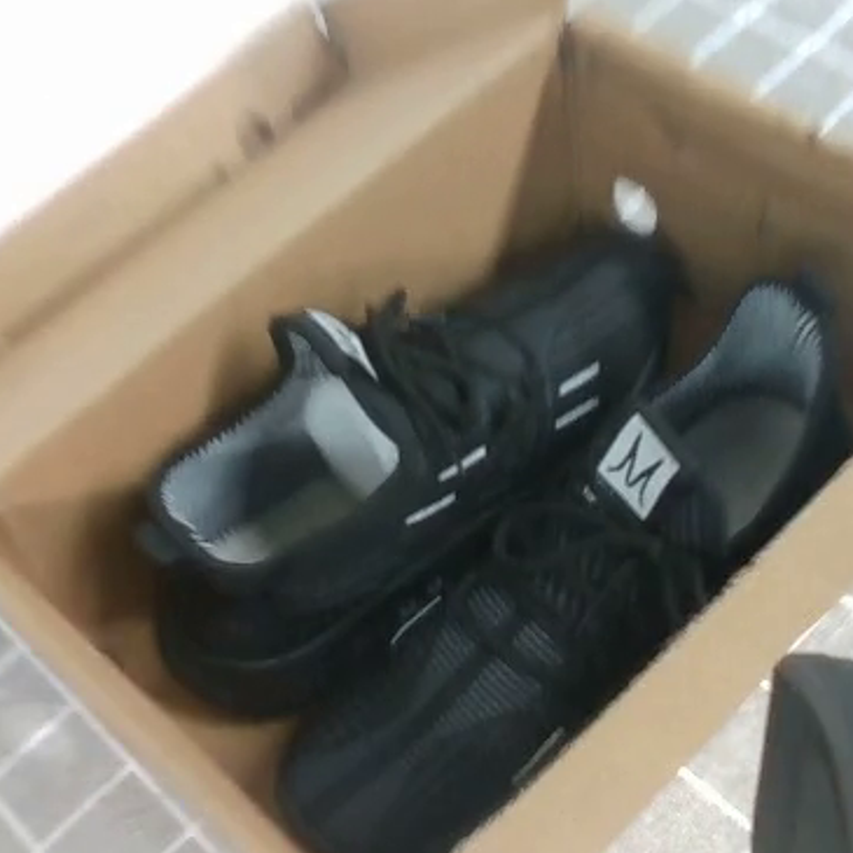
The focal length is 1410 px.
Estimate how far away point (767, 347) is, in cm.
51.4
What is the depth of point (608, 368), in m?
0.565
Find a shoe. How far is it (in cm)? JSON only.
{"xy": [309, 519], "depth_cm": 52.4}
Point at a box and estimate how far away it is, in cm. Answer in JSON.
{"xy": [424, 122], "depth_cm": 56.2}
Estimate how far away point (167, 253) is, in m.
0.585
